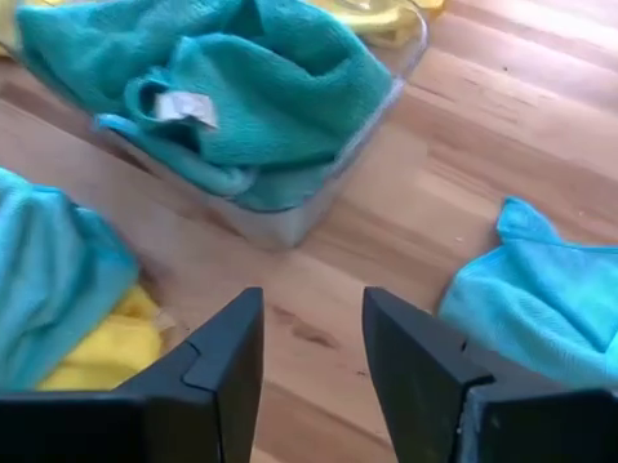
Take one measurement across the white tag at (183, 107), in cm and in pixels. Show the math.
True size ≈ 3.2 cm
Edges: (155, 104), (214, 111)
Size in pixels = √((214 − 155)² + (111 − 104)²) = 59 px
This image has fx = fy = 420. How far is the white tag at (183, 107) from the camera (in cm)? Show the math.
Depth = focal length × true size ÷ size in pixels = 420 × 3.2 ÷ 59 = 22.8 cm
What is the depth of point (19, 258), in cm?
25.5
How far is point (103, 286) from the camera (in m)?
0.27
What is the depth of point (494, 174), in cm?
32.8
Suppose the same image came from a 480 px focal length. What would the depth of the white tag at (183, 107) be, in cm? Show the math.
Depth = focal length × true size ÷ size in pixels = 480 × 3.2 ÷ 59 = 26.0 cm
